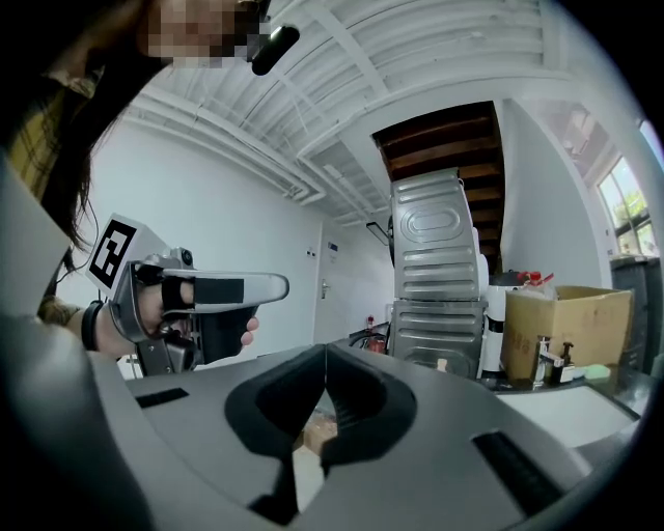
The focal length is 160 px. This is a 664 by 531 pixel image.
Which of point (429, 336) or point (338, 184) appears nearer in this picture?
point (429, 336)

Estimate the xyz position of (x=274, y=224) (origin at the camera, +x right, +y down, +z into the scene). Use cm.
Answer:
(-71.6, -54.3, 189.6)

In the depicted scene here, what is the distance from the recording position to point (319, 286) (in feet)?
7.943

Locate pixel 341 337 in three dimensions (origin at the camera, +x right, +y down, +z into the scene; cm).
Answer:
(20.8, 130.9, 275.3)

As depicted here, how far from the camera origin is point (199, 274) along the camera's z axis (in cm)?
9.6

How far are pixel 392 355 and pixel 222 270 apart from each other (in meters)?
1.637

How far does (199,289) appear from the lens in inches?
3.72

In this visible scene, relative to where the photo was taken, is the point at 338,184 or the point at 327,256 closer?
the point at 338,184

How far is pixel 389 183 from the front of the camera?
6.021ft

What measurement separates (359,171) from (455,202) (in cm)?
158.2

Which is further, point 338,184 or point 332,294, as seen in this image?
point 332,294

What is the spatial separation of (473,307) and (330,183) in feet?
6.351

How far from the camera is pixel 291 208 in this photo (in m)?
2.108

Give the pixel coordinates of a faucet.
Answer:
[547,357]

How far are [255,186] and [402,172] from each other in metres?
1.729

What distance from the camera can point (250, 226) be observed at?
5.413 feet

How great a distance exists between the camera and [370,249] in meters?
3.840

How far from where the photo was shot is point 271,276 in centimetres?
12.9
